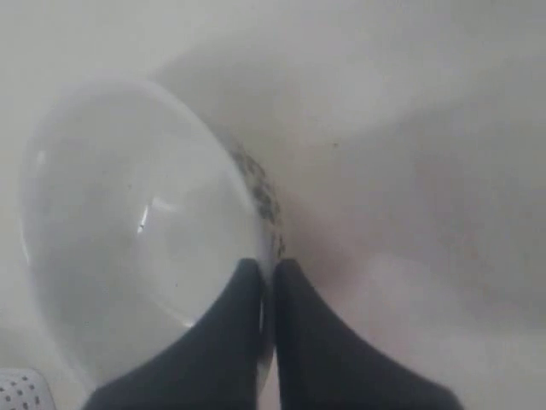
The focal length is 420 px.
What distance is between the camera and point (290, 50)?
17.1 centimetres

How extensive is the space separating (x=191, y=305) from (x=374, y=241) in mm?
87

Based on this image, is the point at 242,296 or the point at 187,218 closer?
the point at 242,296

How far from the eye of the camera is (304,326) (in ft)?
0.26

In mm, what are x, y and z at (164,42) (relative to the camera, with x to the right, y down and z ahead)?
(-53, -71, 208)

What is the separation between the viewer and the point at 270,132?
7.08 inches

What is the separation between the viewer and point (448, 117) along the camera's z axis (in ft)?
0.47

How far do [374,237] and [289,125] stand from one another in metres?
0.06

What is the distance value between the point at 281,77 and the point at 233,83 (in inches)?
0.98

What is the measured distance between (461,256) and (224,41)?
13.1cm

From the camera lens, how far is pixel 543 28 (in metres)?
0.12

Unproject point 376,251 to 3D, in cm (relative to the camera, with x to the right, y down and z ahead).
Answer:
(4.0, 2.5, 16.2)

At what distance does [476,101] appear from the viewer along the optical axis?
0.14 m

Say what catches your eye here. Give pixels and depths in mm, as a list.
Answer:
- pale bowl (129, 214): 192 mm

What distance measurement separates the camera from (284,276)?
0.10 meters

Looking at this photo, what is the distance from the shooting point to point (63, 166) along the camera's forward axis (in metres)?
0.18

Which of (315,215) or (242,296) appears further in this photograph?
(315,215)

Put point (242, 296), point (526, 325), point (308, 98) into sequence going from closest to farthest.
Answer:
1. point (242, 296)
2. point (526, 325)
3. point (308, 98)
